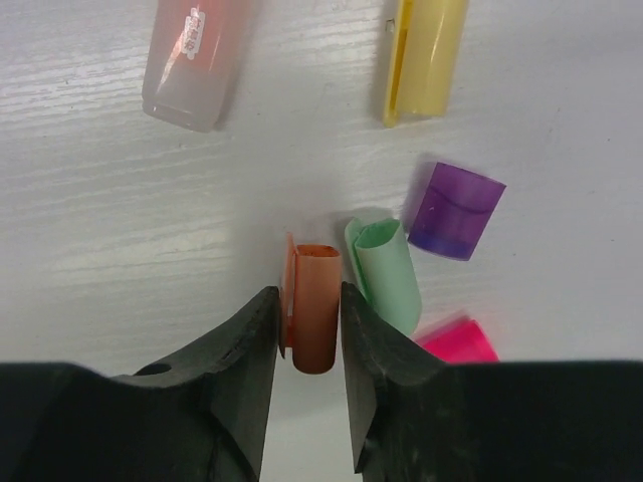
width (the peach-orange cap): 2.0 centimeters
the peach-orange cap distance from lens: 12.4 centimeters
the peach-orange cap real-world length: 4.2 centimeters
